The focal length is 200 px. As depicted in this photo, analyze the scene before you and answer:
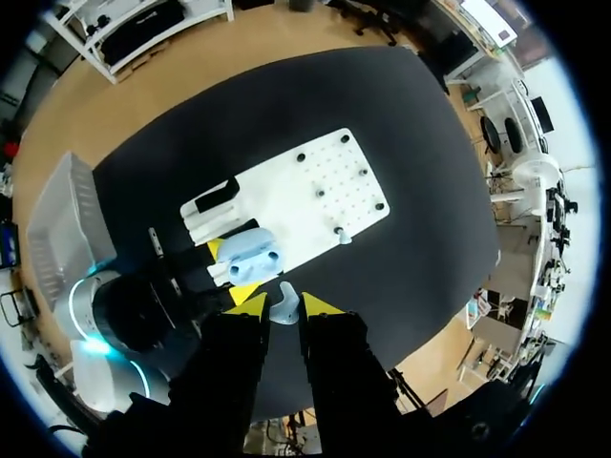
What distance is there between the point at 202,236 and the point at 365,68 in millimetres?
449

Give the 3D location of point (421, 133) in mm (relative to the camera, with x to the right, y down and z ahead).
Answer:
(265, -185, 324)

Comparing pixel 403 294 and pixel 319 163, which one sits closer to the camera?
pixel 319 163

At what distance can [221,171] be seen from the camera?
285 millimetres

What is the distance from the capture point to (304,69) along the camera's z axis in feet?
0.98

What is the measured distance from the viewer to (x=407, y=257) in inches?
12.53

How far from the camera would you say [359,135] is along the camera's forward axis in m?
0.31

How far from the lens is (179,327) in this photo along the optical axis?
164 mm

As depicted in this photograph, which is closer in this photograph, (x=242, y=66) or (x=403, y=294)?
(x=403, y=294)

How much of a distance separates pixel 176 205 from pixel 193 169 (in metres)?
0.06

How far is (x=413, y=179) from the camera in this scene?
0.32m

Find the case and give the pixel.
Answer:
[253,254]

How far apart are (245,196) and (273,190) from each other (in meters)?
0.04

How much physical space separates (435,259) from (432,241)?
38 millimetres

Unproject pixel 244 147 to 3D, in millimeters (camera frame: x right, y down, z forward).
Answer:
(-73, -116, 289)

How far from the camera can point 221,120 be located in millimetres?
285

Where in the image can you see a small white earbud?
(284,303)

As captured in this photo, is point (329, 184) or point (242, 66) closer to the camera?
point (329, 184)

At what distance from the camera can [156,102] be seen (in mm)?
962
